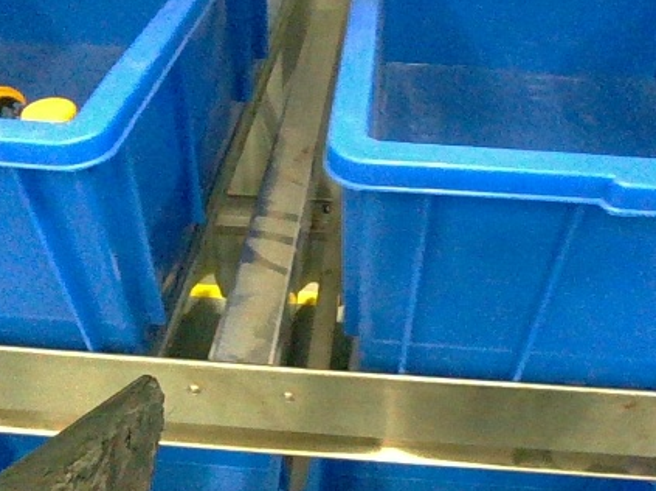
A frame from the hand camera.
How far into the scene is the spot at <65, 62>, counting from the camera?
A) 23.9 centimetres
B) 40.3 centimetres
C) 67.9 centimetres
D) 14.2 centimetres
C)
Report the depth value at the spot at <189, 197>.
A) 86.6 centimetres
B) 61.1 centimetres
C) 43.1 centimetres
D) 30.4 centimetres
C)
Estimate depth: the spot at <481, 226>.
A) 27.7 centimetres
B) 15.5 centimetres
A)
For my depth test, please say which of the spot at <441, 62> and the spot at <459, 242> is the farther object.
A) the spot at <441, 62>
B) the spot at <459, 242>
A)
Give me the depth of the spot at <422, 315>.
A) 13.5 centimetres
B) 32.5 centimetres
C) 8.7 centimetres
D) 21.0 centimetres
B)
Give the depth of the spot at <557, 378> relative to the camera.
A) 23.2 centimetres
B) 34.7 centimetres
B)
